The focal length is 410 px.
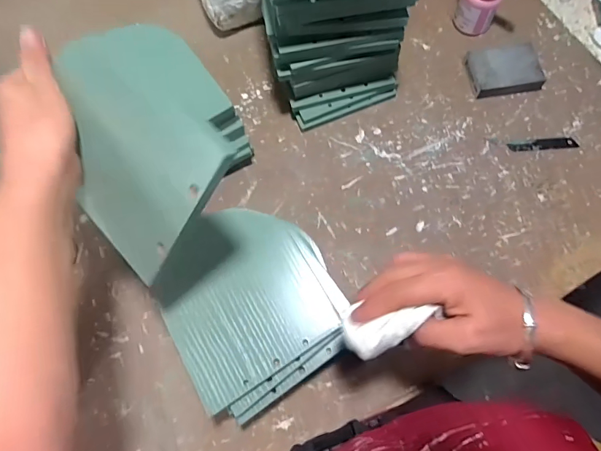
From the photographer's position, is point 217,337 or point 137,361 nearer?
point 217,337

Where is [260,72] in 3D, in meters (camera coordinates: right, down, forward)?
(-0.058, -0.233, 0.602)

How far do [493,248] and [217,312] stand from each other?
0.33 metres

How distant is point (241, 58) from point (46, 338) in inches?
18.52

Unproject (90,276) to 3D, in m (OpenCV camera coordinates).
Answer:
(-0.245, 0.055, 0.531)

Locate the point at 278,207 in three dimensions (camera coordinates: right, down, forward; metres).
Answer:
(-0.025, -0.026, 0.534)

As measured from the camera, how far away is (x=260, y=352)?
1.379ft

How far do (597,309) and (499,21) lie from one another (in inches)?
46.85

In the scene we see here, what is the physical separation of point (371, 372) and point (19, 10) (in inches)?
29.27

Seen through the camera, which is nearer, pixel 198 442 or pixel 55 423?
pixel 55 423

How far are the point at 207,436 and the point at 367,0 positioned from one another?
0.49m

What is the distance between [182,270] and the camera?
17.42 inches

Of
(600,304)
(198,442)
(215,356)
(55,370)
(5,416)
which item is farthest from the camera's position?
(600,304)

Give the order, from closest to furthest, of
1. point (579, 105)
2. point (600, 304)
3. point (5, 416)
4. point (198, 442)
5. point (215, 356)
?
point (5, 416), point (215, 356), point (198, 442), point (579, 105), point (600, 304)

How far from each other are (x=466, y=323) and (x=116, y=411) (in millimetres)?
390

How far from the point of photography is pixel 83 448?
481 mm

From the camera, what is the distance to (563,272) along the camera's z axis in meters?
0.49

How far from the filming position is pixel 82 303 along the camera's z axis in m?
0.52

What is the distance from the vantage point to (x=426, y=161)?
0.54 meters

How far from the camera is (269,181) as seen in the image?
549mm

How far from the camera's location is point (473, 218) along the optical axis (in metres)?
0.52

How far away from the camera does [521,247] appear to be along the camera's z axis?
49.6 cm

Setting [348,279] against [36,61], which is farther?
[348,279]
